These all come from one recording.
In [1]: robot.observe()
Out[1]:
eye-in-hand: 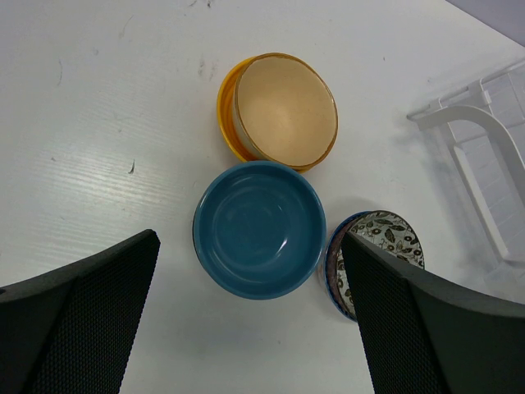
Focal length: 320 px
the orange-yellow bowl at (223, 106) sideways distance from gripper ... 32 millimeters left
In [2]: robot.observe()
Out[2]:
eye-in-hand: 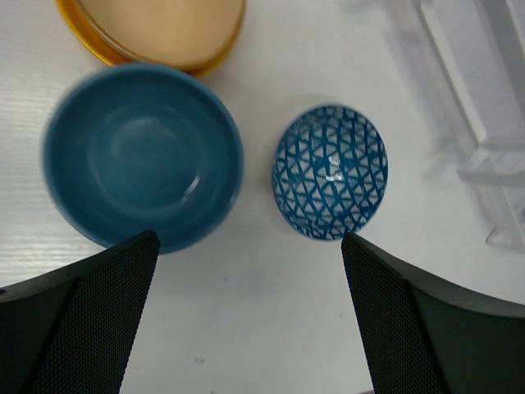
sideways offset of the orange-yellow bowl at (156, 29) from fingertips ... 77 millimeters left
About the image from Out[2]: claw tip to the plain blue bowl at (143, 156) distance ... 121 millimeters
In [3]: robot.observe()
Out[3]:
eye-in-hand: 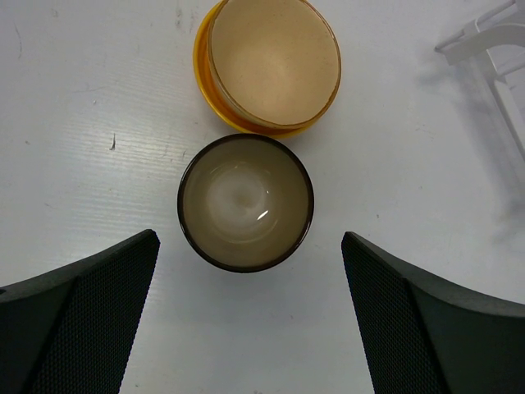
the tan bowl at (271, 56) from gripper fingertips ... 213 millimeters
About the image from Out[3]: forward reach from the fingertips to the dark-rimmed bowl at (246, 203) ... 112 millimeters
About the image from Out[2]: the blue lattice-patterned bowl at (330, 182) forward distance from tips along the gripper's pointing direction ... 136 millimeters
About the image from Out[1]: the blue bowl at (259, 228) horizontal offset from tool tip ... 2 millimeters right
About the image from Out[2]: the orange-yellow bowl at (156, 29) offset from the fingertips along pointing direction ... 173 millimeters
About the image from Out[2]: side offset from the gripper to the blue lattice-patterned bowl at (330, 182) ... 73 millimeters right
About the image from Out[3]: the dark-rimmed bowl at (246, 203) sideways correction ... 10 millimeters left
